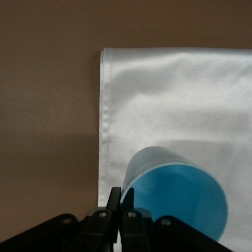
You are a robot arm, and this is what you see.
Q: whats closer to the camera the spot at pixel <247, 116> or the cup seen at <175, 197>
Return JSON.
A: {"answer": "cup seen at <175, 197>"}
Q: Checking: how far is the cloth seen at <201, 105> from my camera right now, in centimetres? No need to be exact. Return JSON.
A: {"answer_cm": 28}
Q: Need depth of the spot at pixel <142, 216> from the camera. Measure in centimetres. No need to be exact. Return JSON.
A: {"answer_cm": 12}
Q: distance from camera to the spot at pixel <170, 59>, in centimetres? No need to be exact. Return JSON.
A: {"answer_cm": 27}
